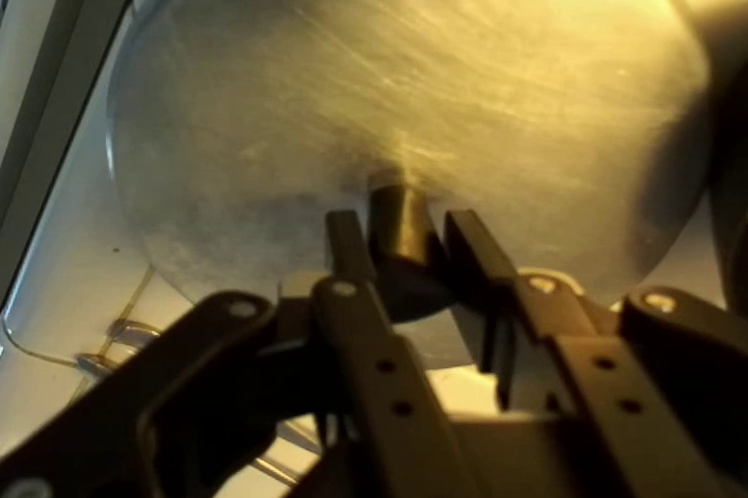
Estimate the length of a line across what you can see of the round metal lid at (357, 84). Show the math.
True size ≈ 13.7 cm
Opposite edges: (112, 83), (709, 87)
Size in pixels = √((709 - 112)² + (87 - 83)²) = 597 px
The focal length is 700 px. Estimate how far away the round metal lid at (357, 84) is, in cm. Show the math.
Depth = focal length · true size / size in pixels = 700 · 13.7 / 597 = 16.1 cm
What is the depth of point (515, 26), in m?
0.150
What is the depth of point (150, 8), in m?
0.159
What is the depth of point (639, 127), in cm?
16.3
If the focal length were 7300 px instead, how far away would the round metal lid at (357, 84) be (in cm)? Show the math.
Depth = focal length · true size / size in pixels = 7300 · 13.7 / 597 = 167.5 cm
